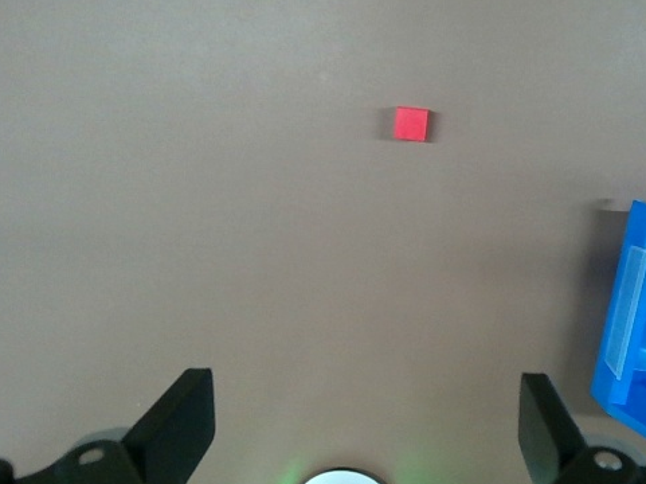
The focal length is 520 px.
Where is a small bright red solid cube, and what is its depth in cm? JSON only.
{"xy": [412, 121], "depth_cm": 57.6}
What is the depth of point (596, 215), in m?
0.601
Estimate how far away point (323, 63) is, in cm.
58.2
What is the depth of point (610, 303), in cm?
61.0
